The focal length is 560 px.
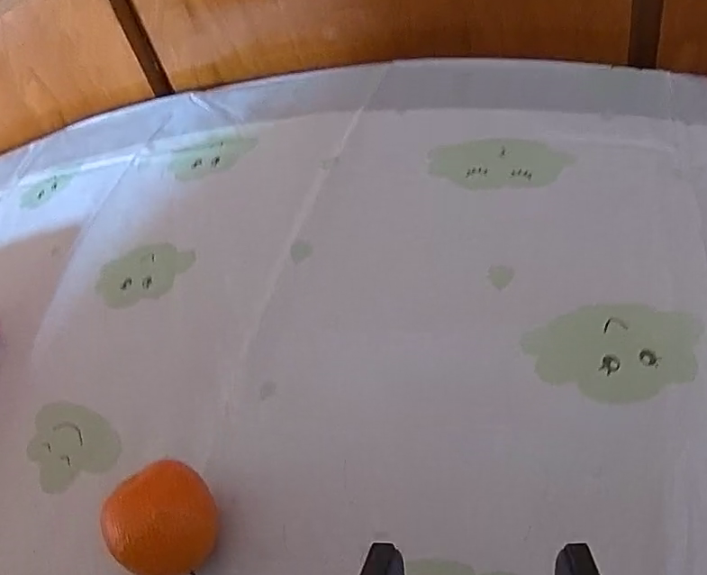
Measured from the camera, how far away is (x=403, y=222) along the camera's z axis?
255 mm

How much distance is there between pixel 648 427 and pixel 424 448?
78 millimetres

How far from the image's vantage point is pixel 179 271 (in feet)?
0.916

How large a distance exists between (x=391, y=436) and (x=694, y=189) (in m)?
0.185

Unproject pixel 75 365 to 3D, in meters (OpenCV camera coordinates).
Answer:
(-0.147, 0.032, 0.261)

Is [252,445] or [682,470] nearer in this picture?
[682,470]

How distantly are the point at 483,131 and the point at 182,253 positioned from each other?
17.1 cm

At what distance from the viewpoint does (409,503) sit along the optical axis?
17.0 cm

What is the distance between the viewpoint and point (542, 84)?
0.307 metres

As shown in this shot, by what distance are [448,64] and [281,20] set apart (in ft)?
0.448

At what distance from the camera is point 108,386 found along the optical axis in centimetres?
24.5

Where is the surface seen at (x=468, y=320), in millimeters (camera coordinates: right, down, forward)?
(44, 13, 211)

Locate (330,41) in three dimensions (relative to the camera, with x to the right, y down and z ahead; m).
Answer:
(-0.026, -0.186, 0.389)

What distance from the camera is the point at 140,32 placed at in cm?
42.7

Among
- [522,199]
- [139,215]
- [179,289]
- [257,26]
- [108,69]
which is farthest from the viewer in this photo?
[108,69]

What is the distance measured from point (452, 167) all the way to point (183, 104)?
24.8 cm

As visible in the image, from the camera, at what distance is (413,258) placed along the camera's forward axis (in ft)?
0.784

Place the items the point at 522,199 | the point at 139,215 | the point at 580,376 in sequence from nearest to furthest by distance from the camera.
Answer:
1. the point at 580,376
2. the point at 522,199
3. the point at 139,215

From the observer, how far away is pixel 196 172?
0.337 m

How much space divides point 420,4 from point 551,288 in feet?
0.802

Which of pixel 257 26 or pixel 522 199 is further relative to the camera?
pixel 257 26

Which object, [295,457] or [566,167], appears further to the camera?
[566,167]

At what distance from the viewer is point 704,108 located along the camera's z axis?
267mm
